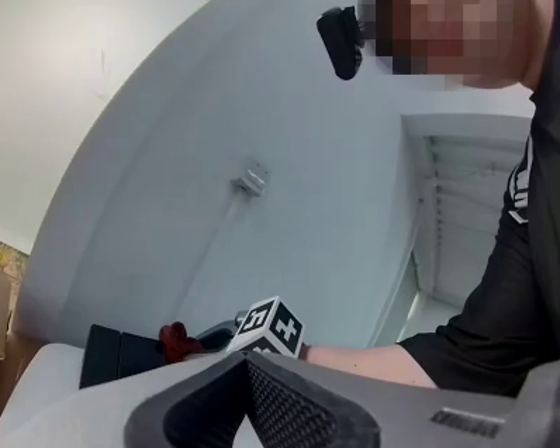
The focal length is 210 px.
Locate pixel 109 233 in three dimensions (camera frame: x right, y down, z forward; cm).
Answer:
(-32.3, 1.0, 32.6)

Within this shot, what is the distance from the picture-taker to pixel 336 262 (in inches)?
38.10

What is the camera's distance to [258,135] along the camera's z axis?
0.556m

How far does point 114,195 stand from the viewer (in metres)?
0.325

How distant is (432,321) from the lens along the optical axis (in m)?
4.213

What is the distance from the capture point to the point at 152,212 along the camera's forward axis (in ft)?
1.270

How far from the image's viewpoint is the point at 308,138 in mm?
704

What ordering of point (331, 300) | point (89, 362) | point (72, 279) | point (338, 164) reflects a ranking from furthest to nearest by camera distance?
point (331, 300) → point (338, 164) → point (72, 279) → point (89, 362)

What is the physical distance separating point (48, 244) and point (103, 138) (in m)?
0.217

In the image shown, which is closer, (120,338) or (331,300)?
(120,338)

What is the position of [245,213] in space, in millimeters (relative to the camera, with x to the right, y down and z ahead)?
(-92, -29, 565)

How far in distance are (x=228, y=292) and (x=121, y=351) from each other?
1.174 ft

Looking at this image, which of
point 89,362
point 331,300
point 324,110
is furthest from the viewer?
point 331,300

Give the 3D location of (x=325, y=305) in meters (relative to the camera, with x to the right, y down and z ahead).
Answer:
(0.226, 0.381, 0.972)

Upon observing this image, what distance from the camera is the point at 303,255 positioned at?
77.3cm

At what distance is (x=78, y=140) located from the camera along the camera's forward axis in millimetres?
456

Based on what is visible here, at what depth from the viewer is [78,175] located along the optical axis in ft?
0.884

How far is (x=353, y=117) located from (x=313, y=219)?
51.0cm

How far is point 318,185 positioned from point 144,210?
584 mm

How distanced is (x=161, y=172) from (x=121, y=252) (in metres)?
0.184

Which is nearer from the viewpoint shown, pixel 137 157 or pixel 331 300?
pixel 137 157

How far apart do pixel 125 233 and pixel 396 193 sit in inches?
62.18

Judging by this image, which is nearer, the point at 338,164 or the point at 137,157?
the point at 137,157
